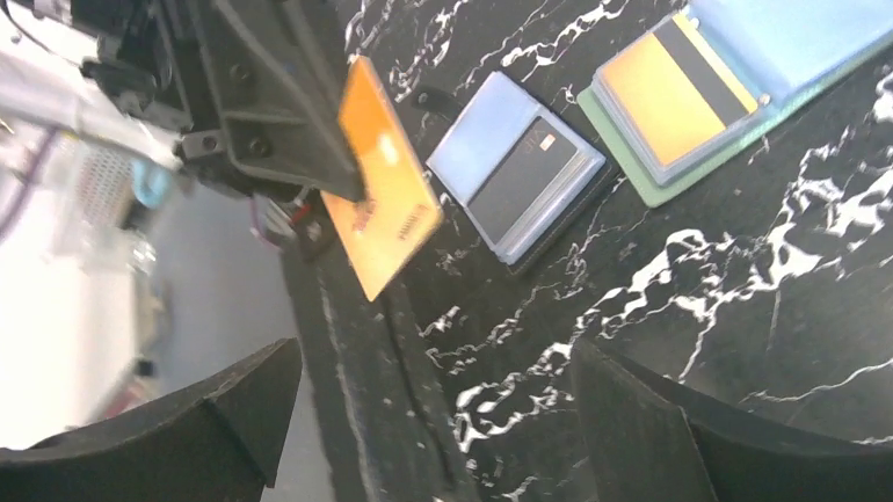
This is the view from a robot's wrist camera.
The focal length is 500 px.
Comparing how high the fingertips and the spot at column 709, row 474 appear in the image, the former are higher.
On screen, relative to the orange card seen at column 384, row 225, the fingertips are lower.
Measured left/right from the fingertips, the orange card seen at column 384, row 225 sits 1.6 centimetres to the left.
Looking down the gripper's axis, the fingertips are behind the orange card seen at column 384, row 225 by 4.0 centimetres.
